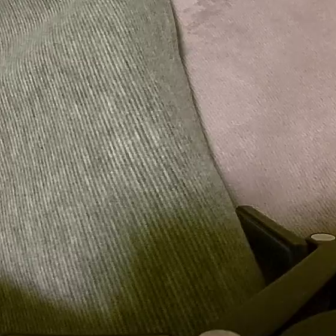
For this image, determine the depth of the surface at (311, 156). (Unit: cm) 15.4 cm
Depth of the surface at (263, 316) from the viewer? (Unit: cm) 7.1 cm
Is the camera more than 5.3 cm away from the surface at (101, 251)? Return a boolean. true
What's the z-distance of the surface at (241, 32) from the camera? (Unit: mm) 180 mm
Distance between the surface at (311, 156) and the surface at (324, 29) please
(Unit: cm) 5.9 cm
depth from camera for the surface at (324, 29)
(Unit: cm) 17.6 cm
